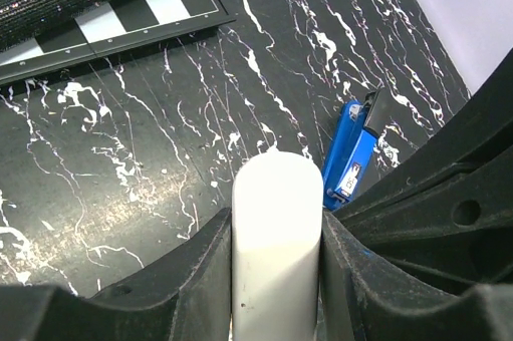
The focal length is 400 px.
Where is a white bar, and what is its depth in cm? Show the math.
Position in the image: (274, 289)
Endpoints: (232, 278), (316, 280)
Size in the image = sqrt((316 - 232)**2 + (280 - 278)**2) = 84 px
Real size ~ 2.6 cm
Distance = focal length * real size / size in the image = 400 * 2.6 / 84 = 12.4 cm
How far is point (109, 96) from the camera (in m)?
0.352
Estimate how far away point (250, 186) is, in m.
0.117
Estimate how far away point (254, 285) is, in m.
0.122
